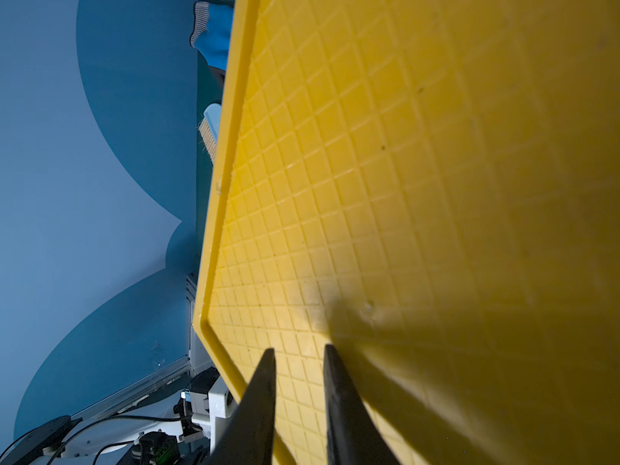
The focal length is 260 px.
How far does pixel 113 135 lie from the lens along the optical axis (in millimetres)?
478

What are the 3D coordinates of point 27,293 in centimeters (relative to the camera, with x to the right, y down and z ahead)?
(-56.7, 11.5, 49.5)

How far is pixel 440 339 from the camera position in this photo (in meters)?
0.071

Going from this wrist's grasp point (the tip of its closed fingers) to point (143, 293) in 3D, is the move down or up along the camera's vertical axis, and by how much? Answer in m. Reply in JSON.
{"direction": "down", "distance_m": 0.105}

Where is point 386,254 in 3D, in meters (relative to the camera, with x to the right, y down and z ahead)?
(0.021, 0.006, 0.075)

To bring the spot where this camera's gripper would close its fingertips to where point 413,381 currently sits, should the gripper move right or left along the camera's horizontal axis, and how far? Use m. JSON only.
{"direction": "right", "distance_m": 0.035}

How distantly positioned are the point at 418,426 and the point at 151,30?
0.632 meters

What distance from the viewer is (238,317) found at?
13.9 cm

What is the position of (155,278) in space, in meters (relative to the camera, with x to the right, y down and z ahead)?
(-0.415, 0.113, 0.679)

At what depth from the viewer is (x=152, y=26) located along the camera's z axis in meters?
0.447

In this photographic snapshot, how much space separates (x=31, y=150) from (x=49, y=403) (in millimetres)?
601

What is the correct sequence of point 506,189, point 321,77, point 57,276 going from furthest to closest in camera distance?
point 57,276 → point 321,77 → point 506,189

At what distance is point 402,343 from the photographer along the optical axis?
0.259 ft

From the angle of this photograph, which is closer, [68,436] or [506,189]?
[506,189]

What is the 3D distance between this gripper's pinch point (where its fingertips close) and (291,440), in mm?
53

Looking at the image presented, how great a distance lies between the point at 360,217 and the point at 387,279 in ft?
0.061

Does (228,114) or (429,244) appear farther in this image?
(228,114)

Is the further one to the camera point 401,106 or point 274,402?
point 274,402

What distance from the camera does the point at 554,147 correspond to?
47 mm

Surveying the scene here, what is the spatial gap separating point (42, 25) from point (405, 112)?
0.593 metres

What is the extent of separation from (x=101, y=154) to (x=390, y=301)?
1.996 feet

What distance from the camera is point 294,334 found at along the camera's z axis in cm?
11.1

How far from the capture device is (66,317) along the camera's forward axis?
567 millimetres

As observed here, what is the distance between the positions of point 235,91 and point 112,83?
20.53 inches

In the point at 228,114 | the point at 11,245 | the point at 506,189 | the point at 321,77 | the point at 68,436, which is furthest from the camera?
the point at 11,245

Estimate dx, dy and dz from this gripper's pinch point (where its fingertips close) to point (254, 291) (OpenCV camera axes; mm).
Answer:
(-22, -21, 26)

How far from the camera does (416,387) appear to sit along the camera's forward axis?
0.079 metres
